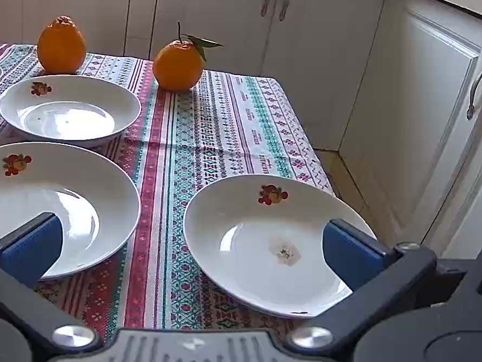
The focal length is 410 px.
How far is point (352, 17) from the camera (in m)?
1.276
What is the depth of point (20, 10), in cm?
126.4
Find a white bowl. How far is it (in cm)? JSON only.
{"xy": [4, 185], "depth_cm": 36.6}
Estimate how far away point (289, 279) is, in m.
0.326
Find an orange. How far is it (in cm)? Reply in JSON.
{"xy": [61, 48], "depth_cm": 61.4}
